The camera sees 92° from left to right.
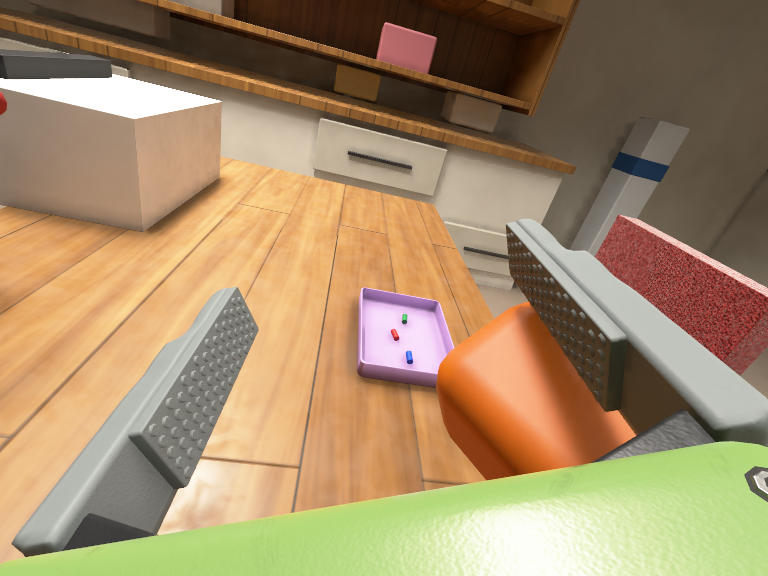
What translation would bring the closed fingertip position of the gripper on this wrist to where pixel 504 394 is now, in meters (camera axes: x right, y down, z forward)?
(0.044, 0.038, -0.024)

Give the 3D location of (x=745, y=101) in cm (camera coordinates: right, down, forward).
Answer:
(295.9, -152.7, 304.5)

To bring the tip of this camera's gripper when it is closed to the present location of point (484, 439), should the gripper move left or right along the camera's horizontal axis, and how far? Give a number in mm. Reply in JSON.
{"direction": "right", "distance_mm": 37}

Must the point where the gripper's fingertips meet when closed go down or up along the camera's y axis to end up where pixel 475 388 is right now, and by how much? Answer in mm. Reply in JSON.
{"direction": "down", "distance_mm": 37}

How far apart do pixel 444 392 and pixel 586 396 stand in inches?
1.81

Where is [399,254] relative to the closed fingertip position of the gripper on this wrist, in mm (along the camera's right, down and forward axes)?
(45, -85, 833)

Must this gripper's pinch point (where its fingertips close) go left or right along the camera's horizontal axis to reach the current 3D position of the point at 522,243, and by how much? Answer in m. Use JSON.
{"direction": "right", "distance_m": 0.049}

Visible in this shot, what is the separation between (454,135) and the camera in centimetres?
218.5

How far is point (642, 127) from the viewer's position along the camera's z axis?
9.318ft

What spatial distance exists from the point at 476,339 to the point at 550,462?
0.047m

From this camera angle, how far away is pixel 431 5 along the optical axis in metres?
2.470

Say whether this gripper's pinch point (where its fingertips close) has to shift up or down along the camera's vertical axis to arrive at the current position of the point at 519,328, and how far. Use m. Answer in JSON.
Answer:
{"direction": "down", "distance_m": 0.018}

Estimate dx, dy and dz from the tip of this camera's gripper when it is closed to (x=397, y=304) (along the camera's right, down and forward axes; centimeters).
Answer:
(3.1, 3.6, 59.7)

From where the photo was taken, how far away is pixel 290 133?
86.38 inches

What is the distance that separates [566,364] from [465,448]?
0.053 meters

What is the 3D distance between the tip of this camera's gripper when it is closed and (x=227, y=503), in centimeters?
33.3

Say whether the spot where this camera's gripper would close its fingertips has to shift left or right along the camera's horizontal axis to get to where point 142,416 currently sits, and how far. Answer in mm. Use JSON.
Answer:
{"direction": "left", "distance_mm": 55}

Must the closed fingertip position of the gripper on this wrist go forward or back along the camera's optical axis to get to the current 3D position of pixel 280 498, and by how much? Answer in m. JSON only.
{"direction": "forward", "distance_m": 0.228}

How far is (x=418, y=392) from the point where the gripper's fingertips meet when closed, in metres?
0.439

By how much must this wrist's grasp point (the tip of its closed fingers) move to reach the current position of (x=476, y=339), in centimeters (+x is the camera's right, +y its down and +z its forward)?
(3.9, 2.3, -0.6)
